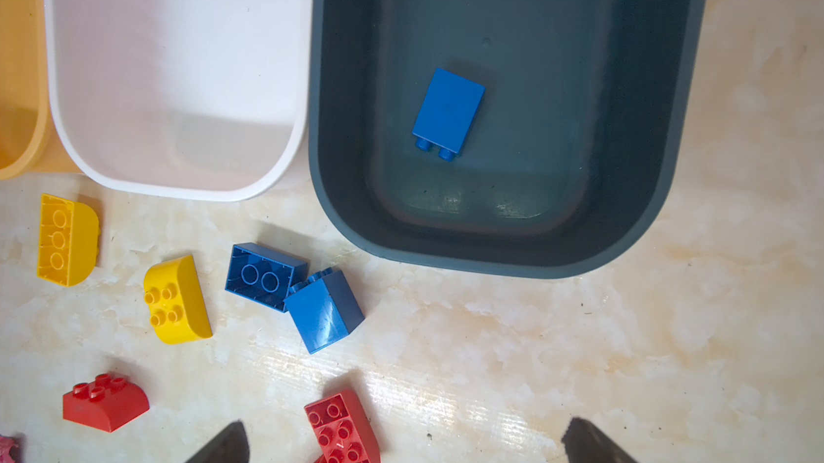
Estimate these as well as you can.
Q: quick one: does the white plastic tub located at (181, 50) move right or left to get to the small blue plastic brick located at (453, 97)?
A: right
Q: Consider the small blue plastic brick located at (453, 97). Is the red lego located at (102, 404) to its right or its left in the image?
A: left
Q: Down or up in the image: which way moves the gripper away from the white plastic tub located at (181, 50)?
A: down
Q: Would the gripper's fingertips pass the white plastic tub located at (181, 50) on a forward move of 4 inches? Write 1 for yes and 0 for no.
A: 0
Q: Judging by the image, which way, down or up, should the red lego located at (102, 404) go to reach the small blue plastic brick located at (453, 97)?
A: up
